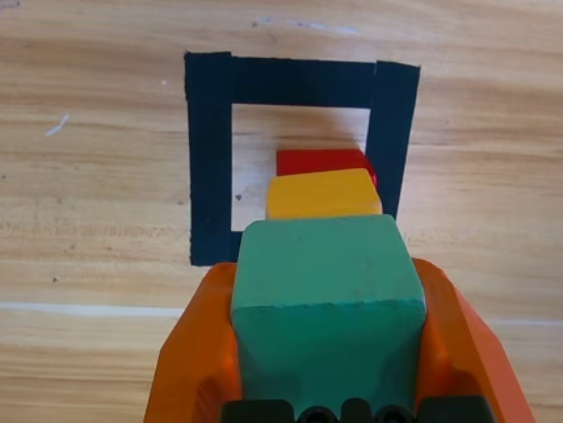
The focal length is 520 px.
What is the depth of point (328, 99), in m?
0.231
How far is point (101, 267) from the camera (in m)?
0.265
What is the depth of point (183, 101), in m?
0.229
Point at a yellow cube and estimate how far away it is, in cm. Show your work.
Position in the image: (335, 193)
Endpoints: (268, 196), (376, 190)
Size in the image = sqrt((376 - 268)^2 + (196 - 190)^2) = 108 px
True size ≈ 3.6 cm
Depth = focal length * true size / size in the image = 520 * 3.6 / 108 = 17.3 cm
